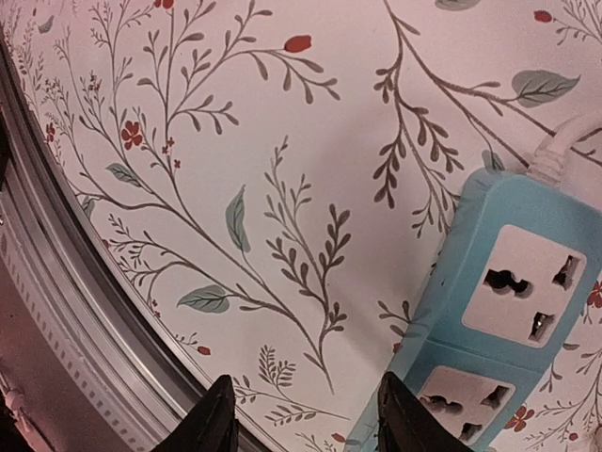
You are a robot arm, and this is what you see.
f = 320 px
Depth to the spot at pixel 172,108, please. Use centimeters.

Depth: 13.6 cm.

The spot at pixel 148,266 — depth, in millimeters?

That's 160 mm.

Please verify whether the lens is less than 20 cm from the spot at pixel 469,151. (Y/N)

Y.

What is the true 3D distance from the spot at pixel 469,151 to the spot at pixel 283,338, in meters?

~0.112 m

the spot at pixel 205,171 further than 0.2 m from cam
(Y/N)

N.

